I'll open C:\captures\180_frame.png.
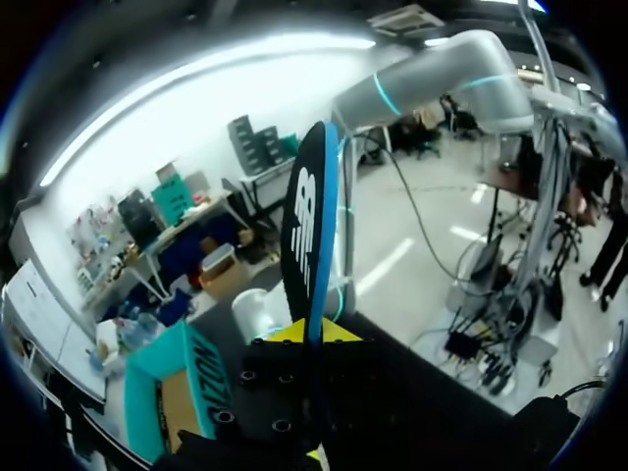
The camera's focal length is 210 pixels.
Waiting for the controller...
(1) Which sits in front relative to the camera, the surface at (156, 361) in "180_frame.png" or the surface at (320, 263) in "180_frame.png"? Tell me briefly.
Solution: It looks like the surface at (320, 263) in "180_frame.png" is nearer.
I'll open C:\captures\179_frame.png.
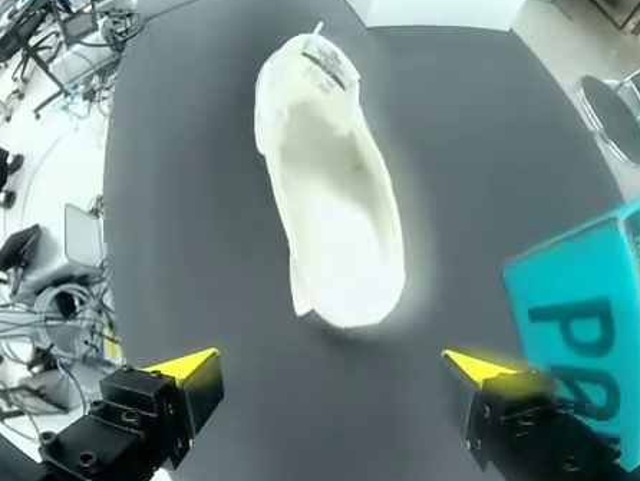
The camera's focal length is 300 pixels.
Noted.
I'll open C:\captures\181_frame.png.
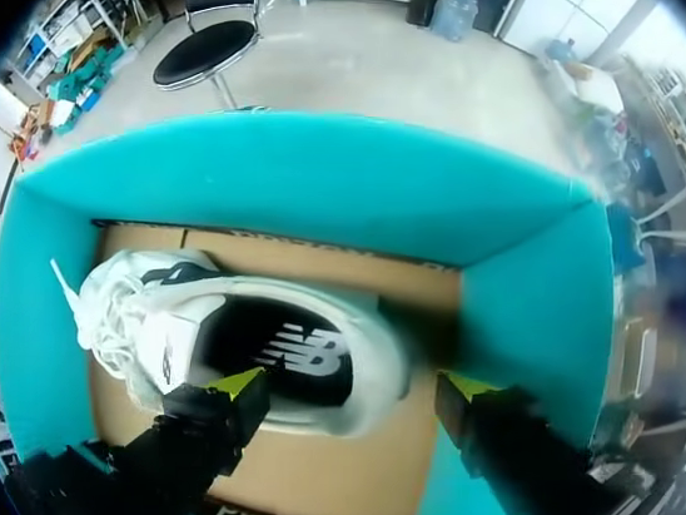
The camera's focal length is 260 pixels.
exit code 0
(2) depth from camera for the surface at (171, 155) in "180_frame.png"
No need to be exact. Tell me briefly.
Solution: The depth is 7 feet.
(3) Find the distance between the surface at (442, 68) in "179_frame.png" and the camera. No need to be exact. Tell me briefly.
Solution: Around 1 foot.
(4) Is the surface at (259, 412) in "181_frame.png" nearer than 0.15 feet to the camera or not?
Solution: No
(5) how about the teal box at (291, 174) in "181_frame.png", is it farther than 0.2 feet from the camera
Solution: Yes
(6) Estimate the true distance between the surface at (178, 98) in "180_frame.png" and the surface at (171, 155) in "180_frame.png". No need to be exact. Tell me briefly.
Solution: Approximately 3 feet.
